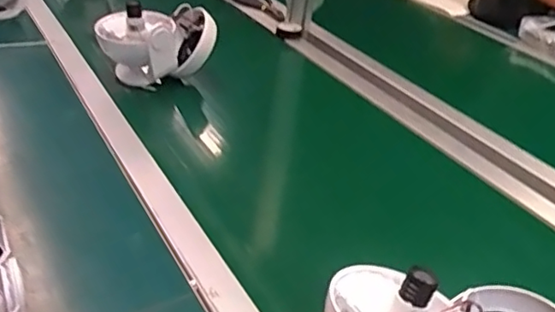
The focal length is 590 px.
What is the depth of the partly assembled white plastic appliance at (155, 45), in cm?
93.0
